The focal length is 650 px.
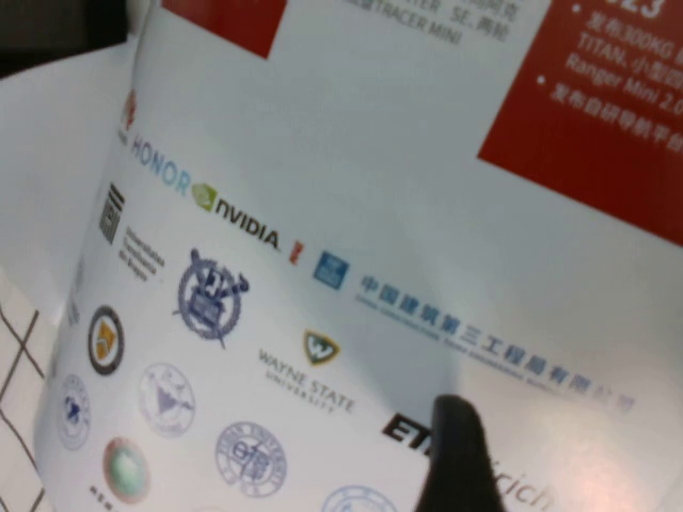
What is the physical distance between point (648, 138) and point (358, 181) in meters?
0.05

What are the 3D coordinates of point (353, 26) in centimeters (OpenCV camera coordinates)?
(0.3, -4.4, 11.8)

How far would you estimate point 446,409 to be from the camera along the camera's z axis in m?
0.11

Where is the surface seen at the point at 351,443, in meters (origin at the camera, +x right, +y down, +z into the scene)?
(0.002, 0.035, 0.131)

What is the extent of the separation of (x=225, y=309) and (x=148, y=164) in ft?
0.12

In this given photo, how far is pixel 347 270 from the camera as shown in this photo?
12.5 centimetres

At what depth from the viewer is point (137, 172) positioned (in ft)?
0.48

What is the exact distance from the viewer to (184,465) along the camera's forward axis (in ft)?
0.48

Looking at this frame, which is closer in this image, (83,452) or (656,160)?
(656,160)

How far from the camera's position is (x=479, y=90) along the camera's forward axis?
112 mm

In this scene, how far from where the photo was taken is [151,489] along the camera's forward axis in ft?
0.50

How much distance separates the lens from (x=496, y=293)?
0.12 meters

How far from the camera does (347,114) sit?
120 millimetres

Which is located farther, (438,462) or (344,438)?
(344,438)

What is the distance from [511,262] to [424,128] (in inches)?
1.13

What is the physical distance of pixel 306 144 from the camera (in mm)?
124

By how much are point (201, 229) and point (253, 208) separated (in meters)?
0.01

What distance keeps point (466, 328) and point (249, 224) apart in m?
0.05

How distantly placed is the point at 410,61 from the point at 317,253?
0.04 metres

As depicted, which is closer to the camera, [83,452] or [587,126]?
[587,126]

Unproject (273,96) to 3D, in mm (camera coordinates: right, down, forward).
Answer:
(-13, -34, 126)
